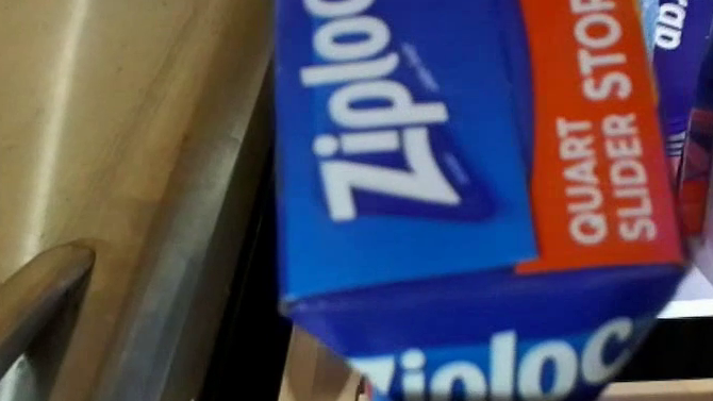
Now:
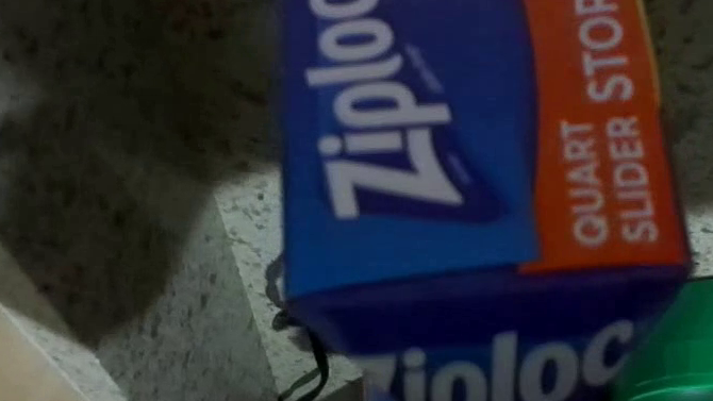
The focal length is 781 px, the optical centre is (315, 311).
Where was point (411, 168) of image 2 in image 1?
moved
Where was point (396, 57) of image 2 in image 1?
moved
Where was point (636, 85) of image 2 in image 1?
moved
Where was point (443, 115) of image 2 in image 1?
moved
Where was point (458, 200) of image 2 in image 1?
moved
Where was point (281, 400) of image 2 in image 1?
out of view
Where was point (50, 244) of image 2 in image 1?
out of view
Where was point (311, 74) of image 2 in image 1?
moved
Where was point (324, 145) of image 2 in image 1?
moved
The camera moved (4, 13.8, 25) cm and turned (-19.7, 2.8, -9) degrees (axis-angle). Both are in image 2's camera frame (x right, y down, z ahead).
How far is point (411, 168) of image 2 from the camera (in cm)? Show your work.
In image 1: it moved, so can't triangulate
Depth by eye ≈ 9.8 cm
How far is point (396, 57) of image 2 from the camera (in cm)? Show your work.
In image 1: it moved, so can't triangulate
Depth by eye ≈ 10.3 cm
